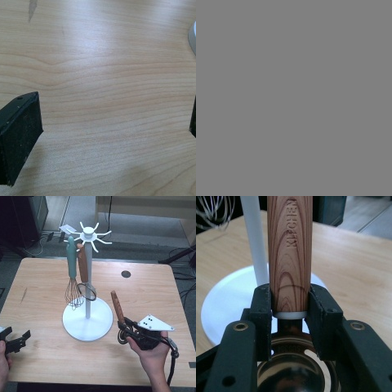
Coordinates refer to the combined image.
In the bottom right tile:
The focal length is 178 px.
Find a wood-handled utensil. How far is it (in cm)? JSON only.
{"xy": [290, 249], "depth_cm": 9.2}
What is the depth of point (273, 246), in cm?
9.5
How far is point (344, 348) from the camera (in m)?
0.07
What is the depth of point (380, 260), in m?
0.37
